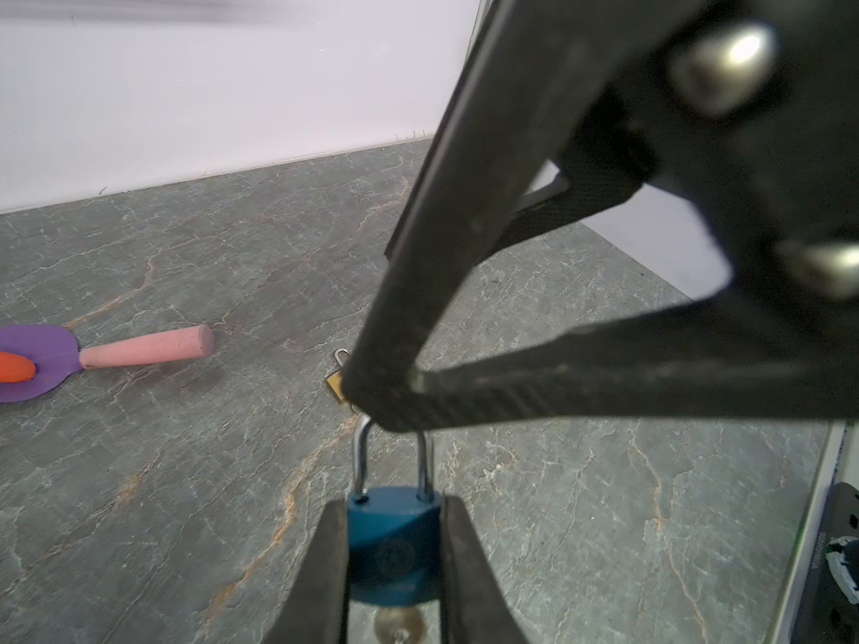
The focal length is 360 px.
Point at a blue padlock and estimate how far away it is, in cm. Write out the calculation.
Location: (392, 546)
Edges: (347, 510), (440, 511)
Size in pixels = sqrt((440 - 347)**2 + (511 - 510)**2) = 93 px
Real size ~ 2.2 cm
Distance from the camera = focal length * real size / size in pixels = 360 * 2.2 / 93 = 8.5 cm
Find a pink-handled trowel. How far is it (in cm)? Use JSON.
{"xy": [132, 352], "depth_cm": 30.0}
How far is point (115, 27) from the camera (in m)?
0.402
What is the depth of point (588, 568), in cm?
27.5
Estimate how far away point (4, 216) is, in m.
0.403
